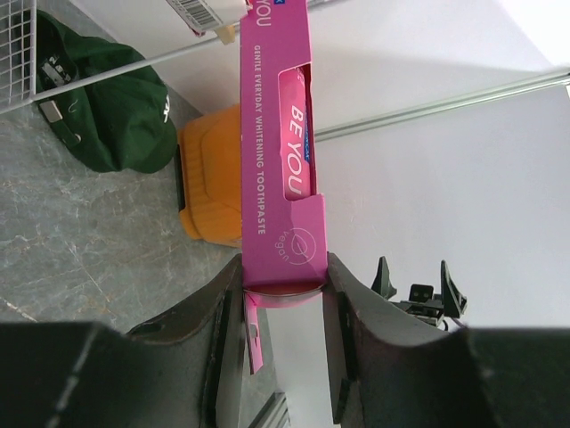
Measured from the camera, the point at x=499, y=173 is 37.5 inches away.
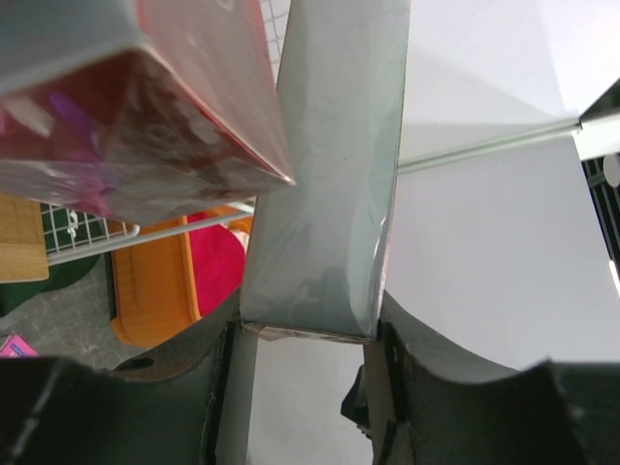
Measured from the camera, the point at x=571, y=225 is 35.6 inches away.
